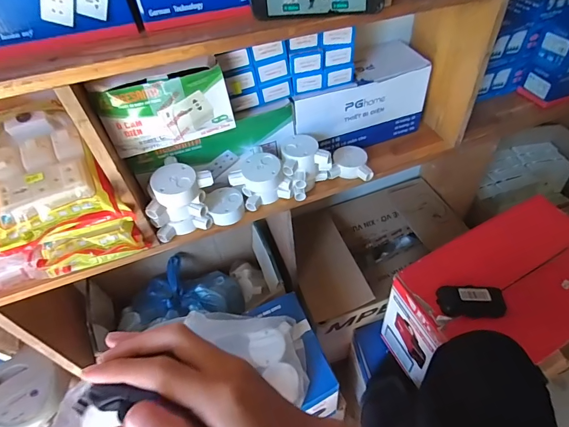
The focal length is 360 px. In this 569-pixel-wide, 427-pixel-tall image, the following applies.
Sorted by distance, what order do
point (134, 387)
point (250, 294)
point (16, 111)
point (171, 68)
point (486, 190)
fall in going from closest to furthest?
1. point (134, 387)
2. point (171, 68)
3. point (16, 111)
4. point (250, 294)
5. point (486, 190)

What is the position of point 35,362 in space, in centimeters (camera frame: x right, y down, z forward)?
(-49.9, 30.1, 77.3)

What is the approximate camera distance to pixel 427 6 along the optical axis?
0.47 meters

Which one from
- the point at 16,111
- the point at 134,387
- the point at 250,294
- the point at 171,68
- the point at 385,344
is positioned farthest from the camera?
the point at 250,294

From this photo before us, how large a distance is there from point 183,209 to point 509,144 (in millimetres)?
1081

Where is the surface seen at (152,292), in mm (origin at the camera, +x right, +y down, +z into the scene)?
(-315, 190, 899)

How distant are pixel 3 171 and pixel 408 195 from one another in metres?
0.91

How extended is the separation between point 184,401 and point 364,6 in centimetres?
46.6

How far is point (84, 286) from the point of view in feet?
2.87

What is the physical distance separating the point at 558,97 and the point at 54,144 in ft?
3.29

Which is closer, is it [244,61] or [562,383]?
[244,61]

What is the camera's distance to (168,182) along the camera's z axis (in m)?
0.55

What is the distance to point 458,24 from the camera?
61.8 cm

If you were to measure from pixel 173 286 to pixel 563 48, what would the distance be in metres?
1.01

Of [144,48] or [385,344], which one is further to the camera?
[385,344]

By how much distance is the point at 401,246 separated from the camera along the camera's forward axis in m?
0.98

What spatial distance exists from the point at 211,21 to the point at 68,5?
154 mm

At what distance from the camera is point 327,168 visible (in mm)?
658

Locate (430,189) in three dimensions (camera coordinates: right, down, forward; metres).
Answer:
(0.430, -0.069, 1.024)

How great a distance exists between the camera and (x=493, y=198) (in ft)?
3.26

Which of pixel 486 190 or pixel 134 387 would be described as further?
pixel 486 190

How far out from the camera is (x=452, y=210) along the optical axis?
3.185 feet

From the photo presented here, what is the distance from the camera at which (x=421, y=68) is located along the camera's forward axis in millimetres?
657
